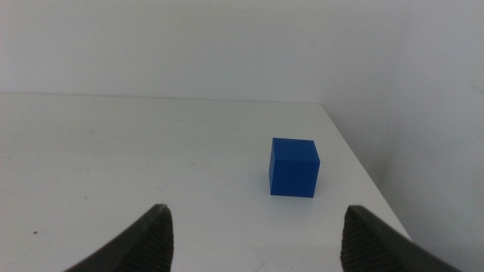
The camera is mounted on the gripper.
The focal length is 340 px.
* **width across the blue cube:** 5.2 centimetres
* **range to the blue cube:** 37.0 centimetres
